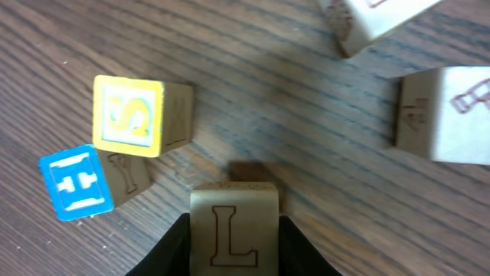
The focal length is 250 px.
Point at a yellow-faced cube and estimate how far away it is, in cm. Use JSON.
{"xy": [142, 107], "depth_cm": 9.7}
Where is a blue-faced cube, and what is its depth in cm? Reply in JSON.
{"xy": [96, 179], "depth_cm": 10.5}
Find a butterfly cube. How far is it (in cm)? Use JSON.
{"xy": [442, 134], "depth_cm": 7.9}
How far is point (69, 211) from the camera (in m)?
0.110
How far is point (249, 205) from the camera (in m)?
0.084
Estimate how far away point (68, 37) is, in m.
0.133
